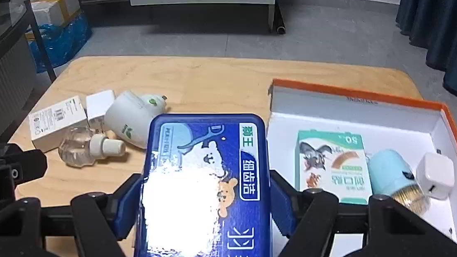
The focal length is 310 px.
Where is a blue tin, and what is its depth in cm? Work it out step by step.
Pixel: (205, 183)
Opposite edges: (142, 190), (268, 191)
Size in the image = √((268 − 142)² + (191 − 190)²) = 126 px
Physical size ≈ 5.0 cm
Distance = focal length × physical size / size in the image = 310 × 5.0 / 126 = 12.3 cm
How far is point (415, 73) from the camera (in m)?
1.064
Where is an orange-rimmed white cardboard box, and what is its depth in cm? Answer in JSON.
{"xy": [415, 128], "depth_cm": 31.5}
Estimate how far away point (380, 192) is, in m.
0.230
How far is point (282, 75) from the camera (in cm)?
43.0
